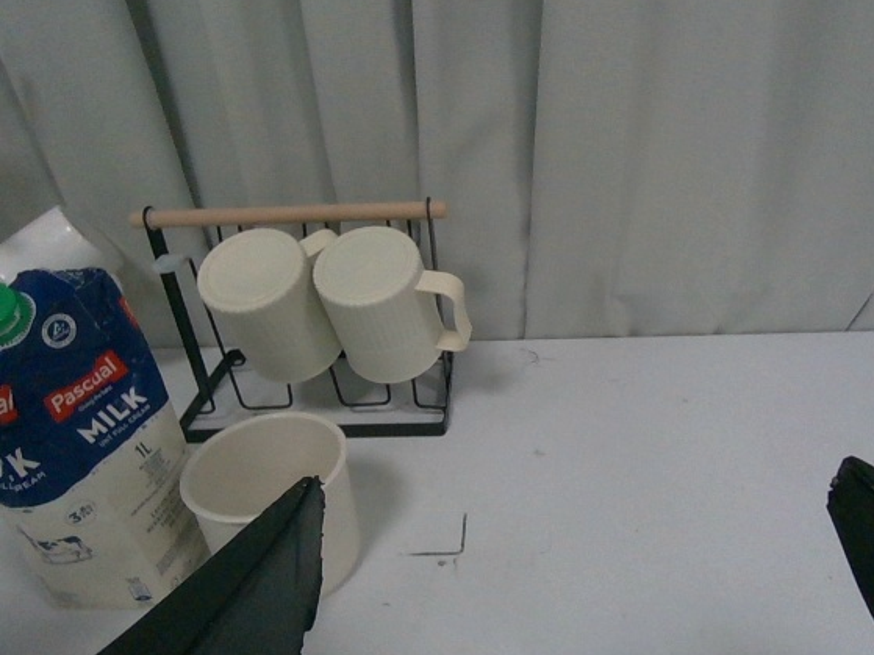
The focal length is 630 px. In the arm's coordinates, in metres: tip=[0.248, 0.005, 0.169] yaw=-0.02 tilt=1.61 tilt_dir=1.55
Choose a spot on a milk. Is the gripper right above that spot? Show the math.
Milk: pixel (83, 458)
Where the gripper would land: below the image
Gap right in the image ≈ -0.222 m
Gap up in the image ≈ 0.167 m
Image right, in the arm's axes = (cos(yaw), sin(yaw)) = (cos(-0.02), sin(-0.02)) = (1.000, -0.020)
Image up, in the arm's axes = (-sin(yaw), cos(yaw)) = (0.020, 1.000)
Move = gap right × image right + gap up × image up = -0.222 × (1.000, -0.020) + 0.167 × (0.020, 1.000) = (-0.219, 0.171) m
New position = tip + move = (0.248, 0.005) + (-0.219, 0.171) = (0.029, 0.176) m
Distance to move = √((-0.219)² + 0.171²) = 0.278 m
Lined up (within 0.02 m)? 0.278 ≥ 0.02, so no
